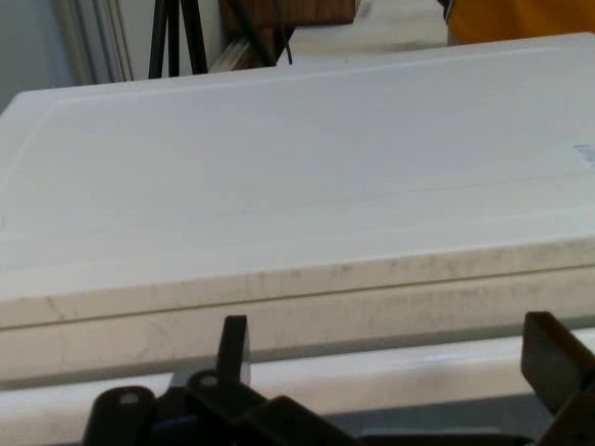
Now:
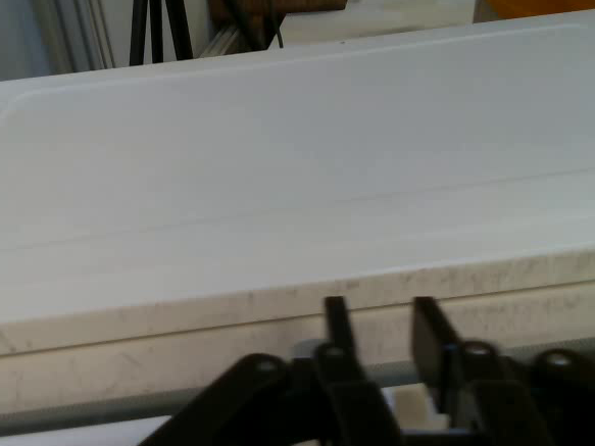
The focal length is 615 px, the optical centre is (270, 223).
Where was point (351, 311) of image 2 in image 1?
[346, 292]
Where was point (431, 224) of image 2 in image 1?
[416, 220]
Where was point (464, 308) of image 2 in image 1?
[443, 291]
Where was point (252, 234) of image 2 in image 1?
[263, 226]
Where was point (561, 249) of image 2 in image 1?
[524, 242]
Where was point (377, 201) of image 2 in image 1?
[371, 200]
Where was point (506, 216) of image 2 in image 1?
[481, 214]
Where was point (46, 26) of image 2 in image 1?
[68, 37]
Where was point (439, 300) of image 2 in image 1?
[421, 284]
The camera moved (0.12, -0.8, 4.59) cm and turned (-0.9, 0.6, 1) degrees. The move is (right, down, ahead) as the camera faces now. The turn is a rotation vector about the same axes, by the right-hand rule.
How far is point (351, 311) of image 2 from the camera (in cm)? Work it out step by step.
Match in image 1: (346, 292)
Lens distortion: small
With the camera's turn undone = (346, 292) rotated by (0.9, -0.6, -1) degrees = (340, 281)
Parallax in y = 281 - 311 = -30 px
Pixels from centre = 281 - 223 = 58 px
Depth = (focal length × move down - pixels from centre × move ahead) / parallax = (615 × (-0.8) - 58 × 4.59) / (-30) = (-492 - 266.22) / (-30) = -758.22 / (-30) = 25.3 cm
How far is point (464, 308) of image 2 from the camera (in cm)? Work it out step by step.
Match in image 1: (443, 291)
Lens distortion: small
With the camera's turn undone = (443, 291) rotated by (0.9, -0.6, -1) degrees = (437, 278)
Parallax in y = 278 - 308 = -30 px
Pixels from centre = 278 - 223 = 55 px
Depth = (focal length × move down - pixels from centre × move ahead) / parallax = (615 × (-0.8) - 55 × 4.59) / (-30) = (-492 - 252.45) / (-30) = -744.45 / (-30) = 24.8 cm
